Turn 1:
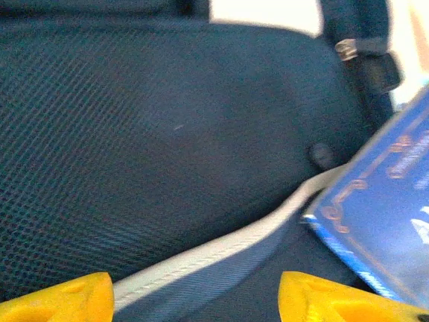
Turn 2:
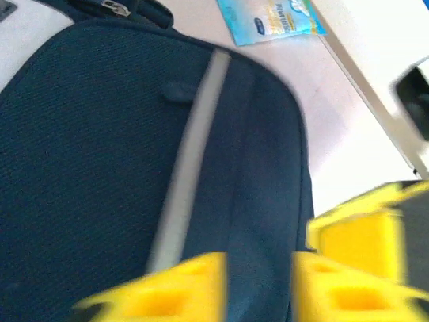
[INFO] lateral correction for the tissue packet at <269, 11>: right
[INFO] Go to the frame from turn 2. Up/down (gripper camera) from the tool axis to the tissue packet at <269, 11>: up
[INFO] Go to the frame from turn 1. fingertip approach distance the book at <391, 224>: 6.9 cm
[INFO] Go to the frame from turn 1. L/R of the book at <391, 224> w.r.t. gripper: right
